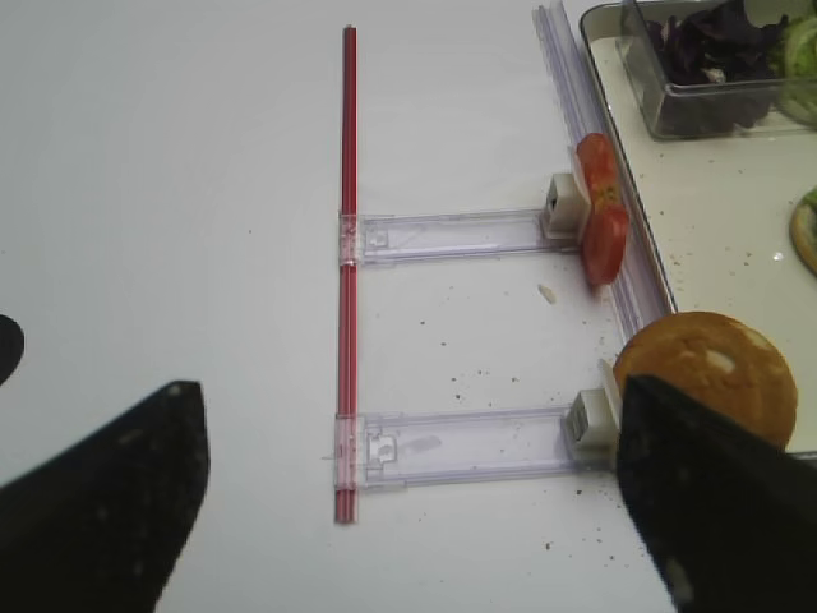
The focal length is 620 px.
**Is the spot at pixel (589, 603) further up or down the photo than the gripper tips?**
down

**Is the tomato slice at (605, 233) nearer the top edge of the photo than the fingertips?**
yes

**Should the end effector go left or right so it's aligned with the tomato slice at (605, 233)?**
right

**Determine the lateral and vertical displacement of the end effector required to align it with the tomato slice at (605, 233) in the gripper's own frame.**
right: 11.1 centimetres / down: 3.5 centimetres

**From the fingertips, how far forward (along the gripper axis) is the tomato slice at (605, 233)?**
about 23.2 centimetres

